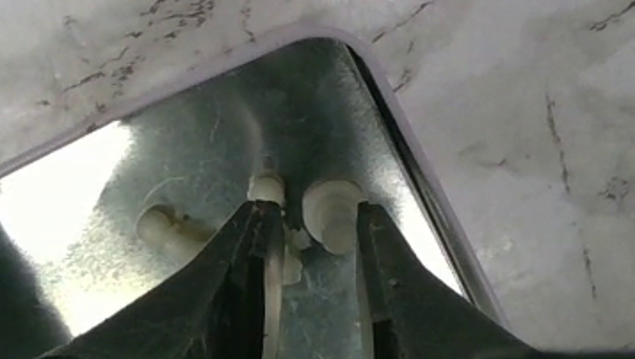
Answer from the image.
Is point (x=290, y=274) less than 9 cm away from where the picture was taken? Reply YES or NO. NO
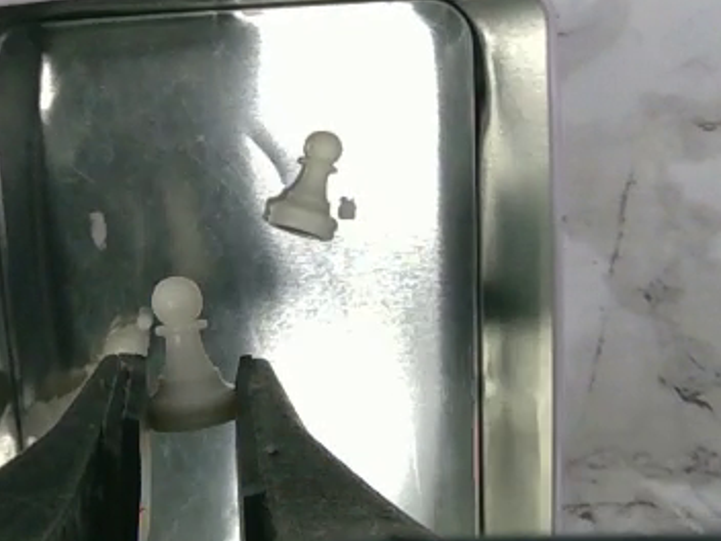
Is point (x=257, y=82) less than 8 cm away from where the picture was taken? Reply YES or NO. NO
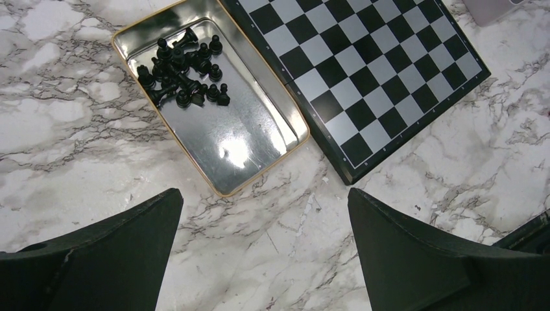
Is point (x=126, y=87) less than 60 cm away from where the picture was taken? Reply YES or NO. YES
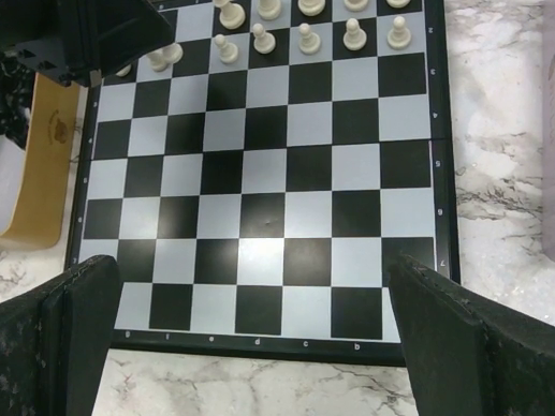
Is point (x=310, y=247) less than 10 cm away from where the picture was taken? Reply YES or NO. NO
